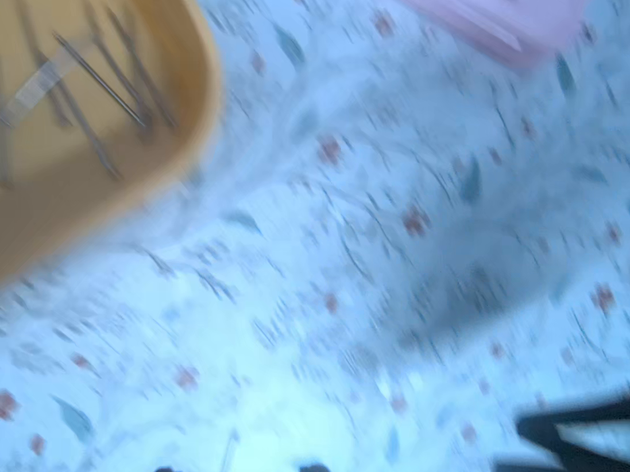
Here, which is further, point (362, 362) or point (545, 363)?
point (545, 363)

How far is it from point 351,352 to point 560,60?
0.251 meters

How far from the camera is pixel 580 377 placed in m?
0.318

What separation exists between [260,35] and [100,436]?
247 millimetres

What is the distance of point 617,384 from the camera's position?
329 mm

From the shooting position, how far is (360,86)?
27.3cm

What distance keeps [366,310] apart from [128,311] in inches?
5.90

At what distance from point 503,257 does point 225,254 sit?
0.195 meters

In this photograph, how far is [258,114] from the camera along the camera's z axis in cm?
24.6

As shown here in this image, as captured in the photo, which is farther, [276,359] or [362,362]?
[362,362]

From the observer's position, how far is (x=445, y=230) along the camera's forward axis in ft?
0.943

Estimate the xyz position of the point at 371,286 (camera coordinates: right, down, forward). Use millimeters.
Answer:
(34, 32, 264)

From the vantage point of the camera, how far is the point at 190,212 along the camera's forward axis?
22.5cm

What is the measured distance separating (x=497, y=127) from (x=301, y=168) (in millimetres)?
146

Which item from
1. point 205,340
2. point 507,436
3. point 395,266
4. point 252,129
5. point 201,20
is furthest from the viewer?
point 507,436

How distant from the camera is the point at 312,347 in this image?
24.6cm

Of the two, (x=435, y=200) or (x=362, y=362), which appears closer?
(x=362, y=362)

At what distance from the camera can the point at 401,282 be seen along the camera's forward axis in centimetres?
27.2

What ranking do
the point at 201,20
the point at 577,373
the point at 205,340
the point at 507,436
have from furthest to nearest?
1. the point at 577,373
2. the point at 507,436
3. the point at 205,340
4. the point at 201,20

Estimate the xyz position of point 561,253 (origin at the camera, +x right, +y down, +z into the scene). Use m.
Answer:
(0.170, 0.014, 0.320)

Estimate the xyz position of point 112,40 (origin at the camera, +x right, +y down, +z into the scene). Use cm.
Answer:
(-11.7, -10.6, 21.3)

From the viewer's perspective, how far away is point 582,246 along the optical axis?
12.85 inches

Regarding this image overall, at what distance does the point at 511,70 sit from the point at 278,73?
0.170 m
